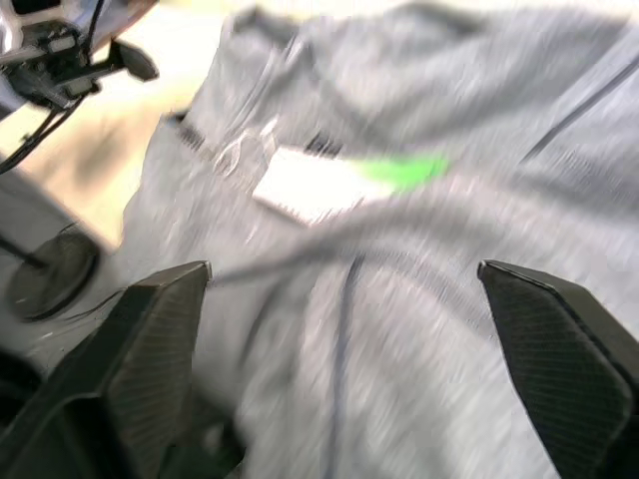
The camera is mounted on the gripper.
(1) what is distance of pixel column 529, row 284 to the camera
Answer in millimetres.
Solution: 81 millimetres.
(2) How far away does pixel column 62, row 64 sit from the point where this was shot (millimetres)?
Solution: 322 millimetres.
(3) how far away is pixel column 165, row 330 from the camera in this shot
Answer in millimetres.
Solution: 73 millimetres.
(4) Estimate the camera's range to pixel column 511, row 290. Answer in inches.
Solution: 3.5 inches.
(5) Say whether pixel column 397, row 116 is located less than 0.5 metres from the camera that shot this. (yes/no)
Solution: Yes.
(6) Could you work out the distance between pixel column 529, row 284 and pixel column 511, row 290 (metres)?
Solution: 0.008 metres.
